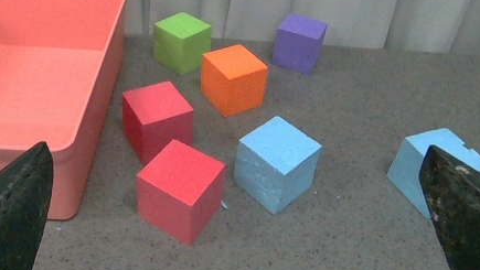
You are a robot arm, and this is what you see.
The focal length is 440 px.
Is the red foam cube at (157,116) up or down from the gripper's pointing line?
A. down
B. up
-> A
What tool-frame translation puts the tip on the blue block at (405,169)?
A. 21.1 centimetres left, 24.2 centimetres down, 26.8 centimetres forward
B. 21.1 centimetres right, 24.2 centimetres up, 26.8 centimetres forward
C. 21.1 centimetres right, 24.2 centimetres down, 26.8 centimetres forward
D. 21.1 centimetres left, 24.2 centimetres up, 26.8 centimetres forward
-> C
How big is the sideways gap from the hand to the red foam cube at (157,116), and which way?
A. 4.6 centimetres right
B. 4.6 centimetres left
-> B
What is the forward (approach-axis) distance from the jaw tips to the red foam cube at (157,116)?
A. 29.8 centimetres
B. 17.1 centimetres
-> A
